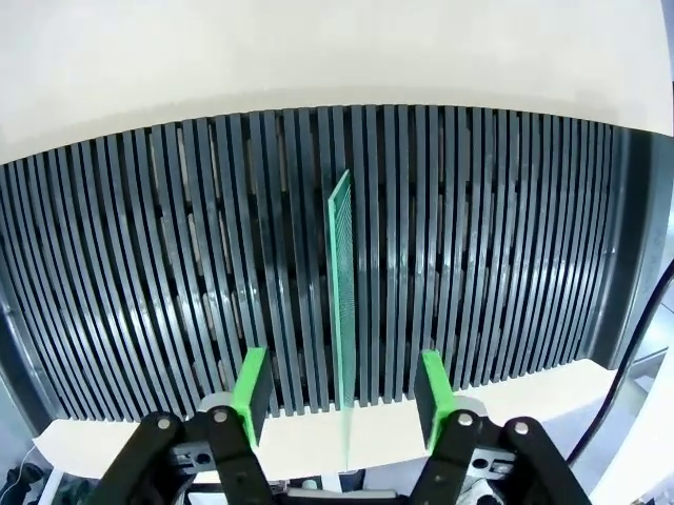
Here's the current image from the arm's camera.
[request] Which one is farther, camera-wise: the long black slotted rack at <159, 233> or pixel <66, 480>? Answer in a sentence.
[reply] Pixel <66, 480> is the farther one.
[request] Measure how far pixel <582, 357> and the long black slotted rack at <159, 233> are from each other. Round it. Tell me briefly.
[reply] roughly 0.31 meters
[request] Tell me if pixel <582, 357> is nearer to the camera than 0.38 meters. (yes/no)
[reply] Yes
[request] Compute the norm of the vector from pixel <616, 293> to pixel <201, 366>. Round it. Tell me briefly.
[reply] Just about 0.28 meters.
